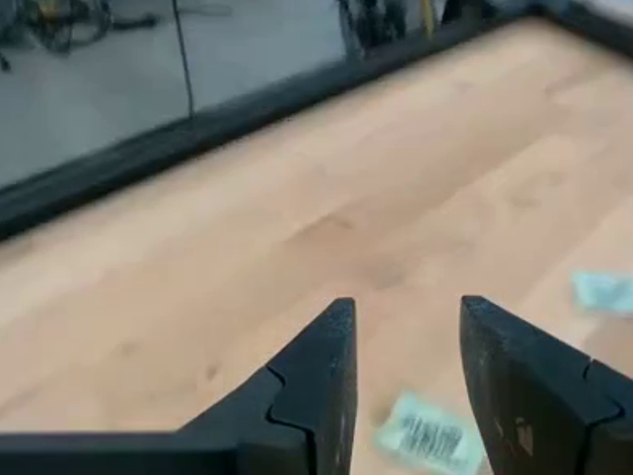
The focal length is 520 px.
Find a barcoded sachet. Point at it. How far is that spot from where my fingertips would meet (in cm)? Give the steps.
Where the fingertips would meet: at (404, 313), depth ≈ 11.0 cm
Barcoded sachet: at (431, 441), depth ≈ 27.7 cm
Forward = object depth − fingertip depth = 27.7 − 11.0 = 16.7 cm
Right of the fingertips ≈ 3.0 cm
Down from the fingertips ≈ 9.8 cm
Total distance = √(forward² + right² + down²) = √(16.7² + 3.0² + 9.8²) = 19.6 cm
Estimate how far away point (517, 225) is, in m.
0.402
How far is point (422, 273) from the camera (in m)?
0.360
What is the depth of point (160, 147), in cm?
40.4
